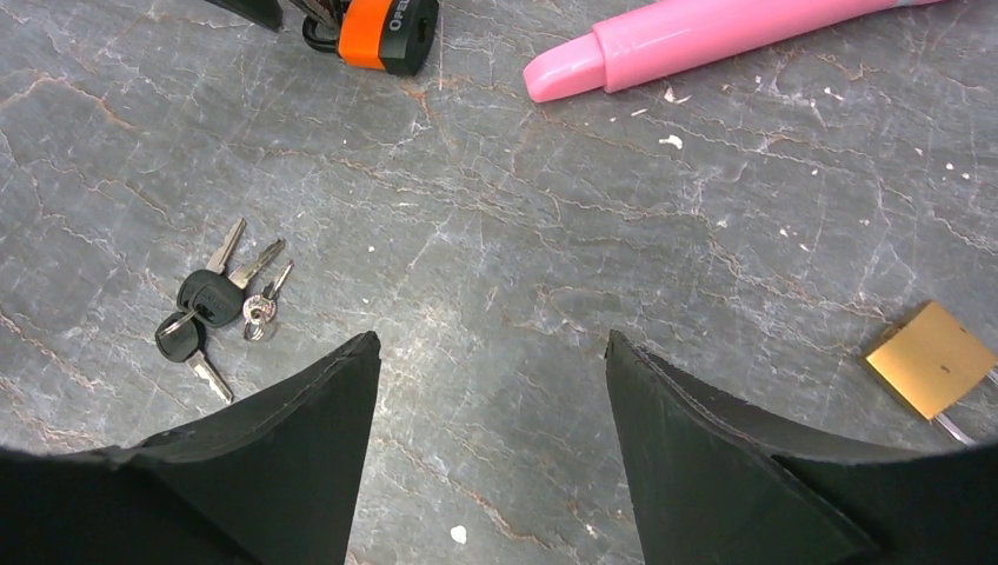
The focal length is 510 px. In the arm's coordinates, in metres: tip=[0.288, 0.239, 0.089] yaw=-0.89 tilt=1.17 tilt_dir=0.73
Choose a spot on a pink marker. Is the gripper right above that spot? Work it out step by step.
Pink marker: pixel (673, 35)
Spot straight below the gripper: (517, 372)
Error right in the image ≈ 0.075 m
Error up in the image ≈ 0.144 m
Image right, in the arm's axes = (cos(yaw), sin(yaw)) = (cos(-0.89), sin(-0.89)) = (0.629, -0.777)
Image up, in the arm's axes = (-sin(yaw), cos(yaw)) = (0.777, 0.629)
Move = error right × image right + error up × image up = 0.075 × (0.629, -0.777) + 0.144 × (0.777, 0.629) = (0.159, 0.032) m
New position = tip + move = (0.288, 0.239) + (0.159, 0.032) = (0.447, 0.271) m
Length of the move = √(0.159² + 0.032²) = 0.162 m
Lined up (within 0.02 m)? 0.162 ≥ 0.02, so no
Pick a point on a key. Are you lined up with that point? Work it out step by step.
Key: pixel (181, 344)
Spot straight below the gripper: (517, 372)
Error right in the image ≈ -0.162 m
Error up in the image ≈ 0.016 m
Image right, in the arm's axes = (cos(yaw), sin(yaw)) = (cos(-0.89), sin(-0.89)) = (0.629, -0.777)
Image up, in the arm's axes = (-sin(yaw), cos(yaw)) = (0.777, 0.629)
Move = error right × image right + error up × image up = -0.162 × (0.629, -0.777) + 0.016 × (0.777, 0.629) = (-0.089, 0.136) m
New position = tip + move = (0.288, 0.239) + (-0.089, 0.136) = (0.199, 0.375) m
Length of the move = √((-0.089)² + 0.136²) = 0.163 m
Lined up (within 0.02 m)? 0.163 ≥ 0.02, so no
